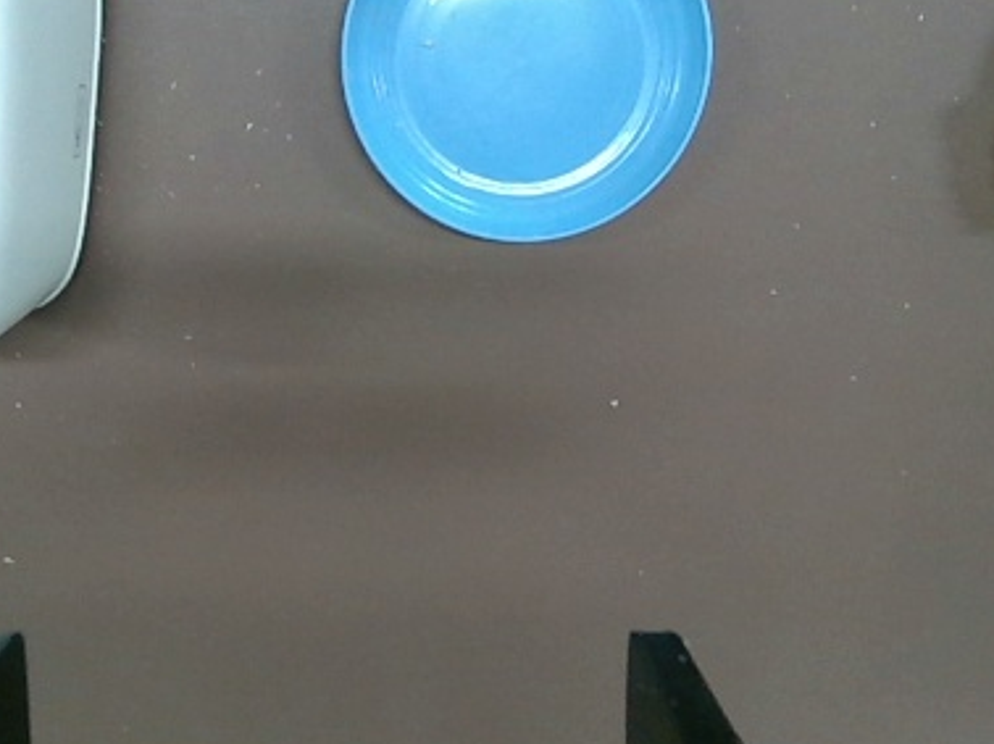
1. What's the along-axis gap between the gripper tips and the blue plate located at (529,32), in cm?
41 cm forward.
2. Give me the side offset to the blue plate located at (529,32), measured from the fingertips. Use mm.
It comes to 83 mm to the right.
